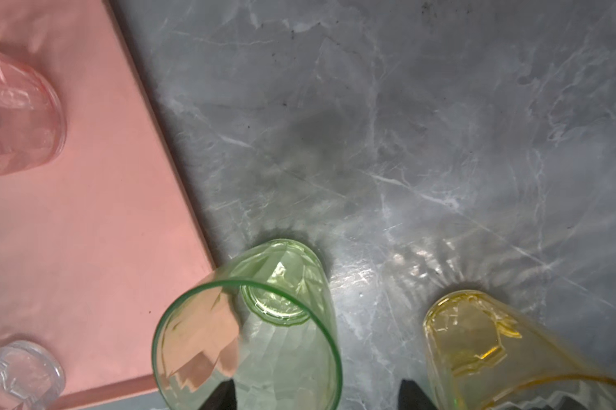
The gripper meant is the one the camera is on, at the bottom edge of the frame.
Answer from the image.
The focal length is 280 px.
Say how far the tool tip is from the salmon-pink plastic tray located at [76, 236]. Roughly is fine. 21 cm
